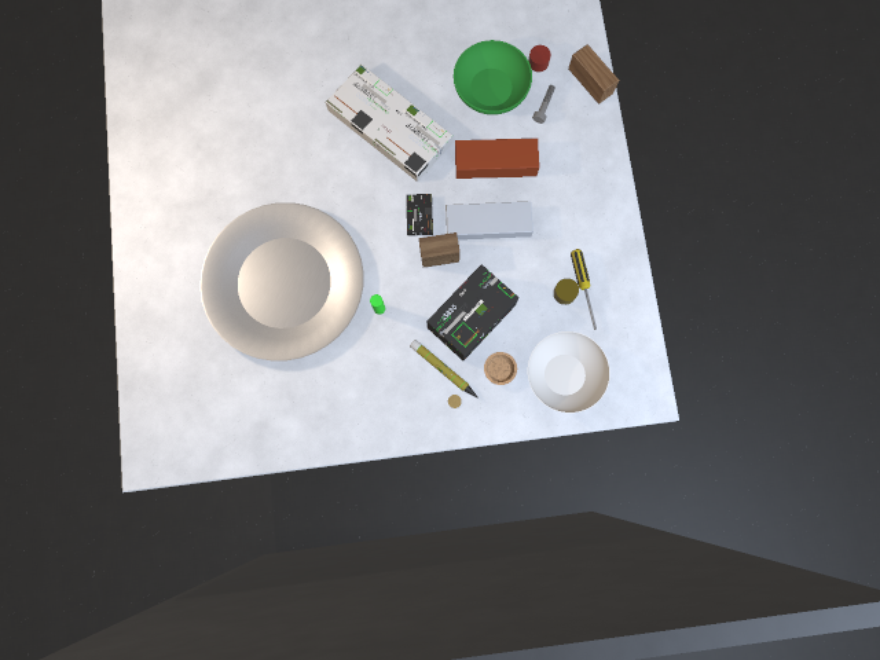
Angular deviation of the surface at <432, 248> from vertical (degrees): 89
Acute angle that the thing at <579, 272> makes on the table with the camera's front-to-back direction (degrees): 10
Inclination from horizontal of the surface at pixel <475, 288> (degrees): 0
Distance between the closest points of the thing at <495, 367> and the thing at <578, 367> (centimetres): 2
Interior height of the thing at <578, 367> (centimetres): 4
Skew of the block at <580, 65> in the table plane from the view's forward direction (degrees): 35
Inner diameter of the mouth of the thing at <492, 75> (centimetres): 13
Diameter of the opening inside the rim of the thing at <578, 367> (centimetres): 13
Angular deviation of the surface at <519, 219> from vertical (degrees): 90
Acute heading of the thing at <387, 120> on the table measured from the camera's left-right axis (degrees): 40
